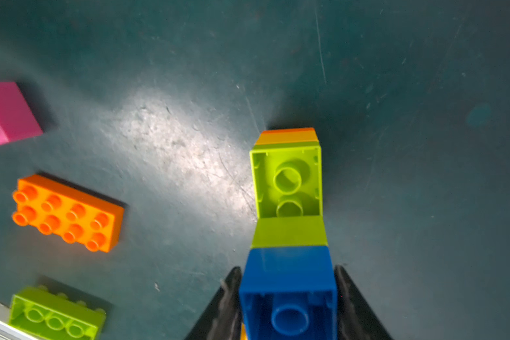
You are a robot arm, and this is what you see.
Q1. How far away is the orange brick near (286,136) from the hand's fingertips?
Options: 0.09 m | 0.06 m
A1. 0.06 m

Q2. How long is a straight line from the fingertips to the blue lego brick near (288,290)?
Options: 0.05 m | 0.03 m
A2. 0.03 m

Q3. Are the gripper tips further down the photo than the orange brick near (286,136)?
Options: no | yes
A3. yes

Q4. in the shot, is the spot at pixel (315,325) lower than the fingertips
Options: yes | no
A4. yes

